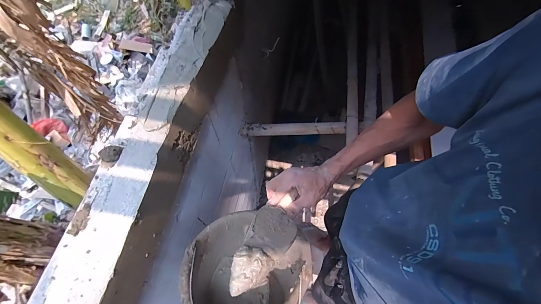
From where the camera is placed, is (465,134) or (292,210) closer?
(465,134)

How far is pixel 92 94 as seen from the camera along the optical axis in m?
2.035

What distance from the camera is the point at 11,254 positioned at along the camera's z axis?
1.725 metres

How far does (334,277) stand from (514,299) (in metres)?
0.414

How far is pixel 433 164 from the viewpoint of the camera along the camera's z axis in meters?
0.299

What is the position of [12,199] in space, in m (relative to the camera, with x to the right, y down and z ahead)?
(-1.616, 0.297, 1.580)

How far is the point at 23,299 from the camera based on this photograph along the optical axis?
1902 millimetres

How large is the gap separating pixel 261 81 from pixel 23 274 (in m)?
2.428

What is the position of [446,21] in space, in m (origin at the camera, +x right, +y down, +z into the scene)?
(1.118, -0.830, 1.604)

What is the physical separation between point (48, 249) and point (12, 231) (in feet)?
0.944

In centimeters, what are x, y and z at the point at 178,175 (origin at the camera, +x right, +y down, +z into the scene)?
(-23.4, 6.1, 64.2)

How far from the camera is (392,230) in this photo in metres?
0.366

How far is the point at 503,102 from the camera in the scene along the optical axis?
22.3 centimetres

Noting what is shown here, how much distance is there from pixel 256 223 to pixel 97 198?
1.082ft

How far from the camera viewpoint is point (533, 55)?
202 mm

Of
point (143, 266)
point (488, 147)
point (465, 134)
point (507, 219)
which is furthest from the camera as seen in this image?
point (143, 266)

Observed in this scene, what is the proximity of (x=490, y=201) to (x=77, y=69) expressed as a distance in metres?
2.277

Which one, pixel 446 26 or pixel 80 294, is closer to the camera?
pixel 80 294

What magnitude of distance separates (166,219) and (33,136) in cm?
145.1

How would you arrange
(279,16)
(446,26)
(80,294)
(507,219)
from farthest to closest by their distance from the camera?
1. (279,16)
2. (446,26)
3. (80,294)
4. (507,219)

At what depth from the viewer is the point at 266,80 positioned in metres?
2.468

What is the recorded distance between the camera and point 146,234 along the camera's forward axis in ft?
1.742

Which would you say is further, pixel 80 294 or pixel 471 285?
pixel 80 294
